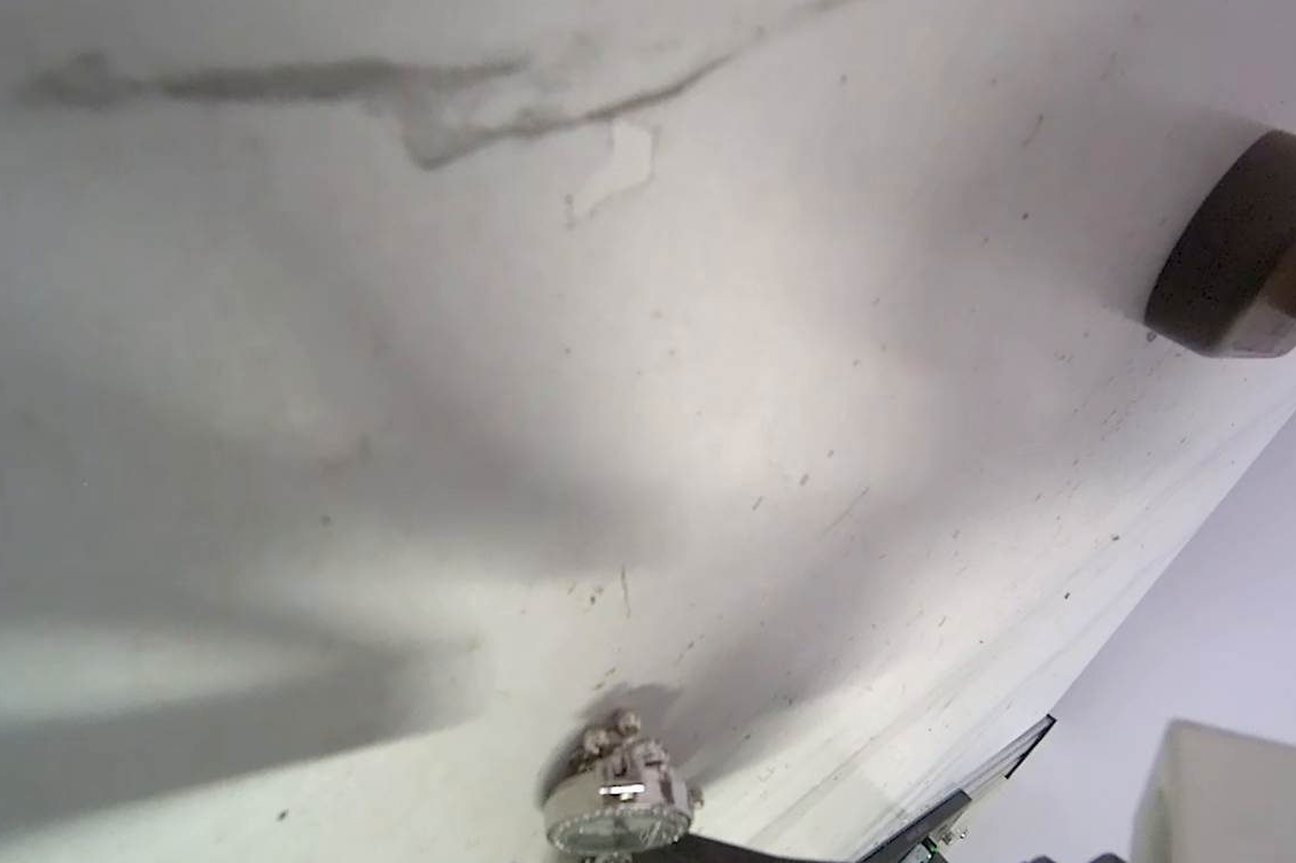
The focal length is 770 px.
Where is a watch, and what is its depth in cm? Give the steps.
Location: (614, 819)
Opposite edges: (549, 843), (669, 755)
Size in pixels = √((669 − 549)² + (843 − 755)²) = 149 px
True size ≈ 2.6 cm
Distance from the camera = focal length × true size / size in pixels = 770 × 2.6 / 149 = 13.4 cm
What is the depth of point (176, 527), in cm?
6.5
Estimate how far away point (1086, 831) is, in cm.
73.9
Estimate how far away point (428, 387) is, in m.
0.072
